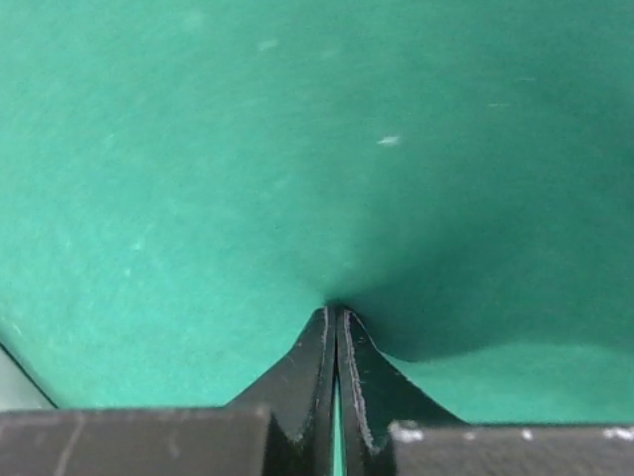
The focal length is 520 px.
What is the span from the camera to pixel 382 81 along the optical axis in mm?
114

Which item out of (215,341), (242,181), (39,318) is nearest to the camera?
(242,181)

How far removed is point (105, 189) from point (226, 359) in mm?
77

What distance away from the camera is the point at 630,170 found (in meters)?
0.10

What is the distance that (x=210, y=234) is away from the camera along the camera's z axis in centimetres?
16.5

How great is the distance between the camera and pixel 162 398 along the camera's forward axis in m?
0.23

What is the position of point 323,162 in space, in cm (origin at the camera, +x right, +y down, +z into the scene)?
(0.2, -1.9, 13.4)

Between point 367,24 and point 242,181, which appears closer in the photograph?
point 367,24

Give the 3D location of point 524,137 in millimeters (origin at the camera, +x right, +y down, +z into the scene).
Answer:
(44, -21, 108)

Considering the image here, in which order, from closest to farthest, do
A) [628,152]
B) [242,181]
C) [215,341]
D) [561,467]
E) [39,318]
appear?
[561,467]
[628,152]
[242,181]
[215,341]
[39,318]

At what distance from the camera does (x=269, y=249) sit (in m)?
0.16

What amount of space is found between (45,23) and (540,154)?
0.12 metres

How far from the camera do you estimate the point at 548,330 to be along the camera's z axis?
13.7 cm

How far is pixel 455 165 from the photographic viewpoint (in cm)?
11.9

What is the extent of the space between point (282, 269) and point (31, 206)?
95 millimetres

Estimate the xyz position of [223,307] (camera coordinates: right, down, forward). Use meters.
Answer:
(-0.033, 0.025, 0.185)

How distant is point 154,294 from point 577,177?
0.15m

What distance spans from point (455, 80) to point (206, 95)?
0.06 meters

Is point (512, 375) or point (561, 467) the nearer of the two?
point (561, 467)

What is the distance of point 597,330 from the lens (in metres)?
0.13

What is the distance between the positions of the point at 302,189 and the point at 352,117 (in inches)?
1.06

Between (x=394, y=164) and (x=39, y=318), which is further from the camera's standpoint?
(x=39, y=318)

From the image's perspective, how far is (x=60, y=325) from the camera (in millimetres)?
231
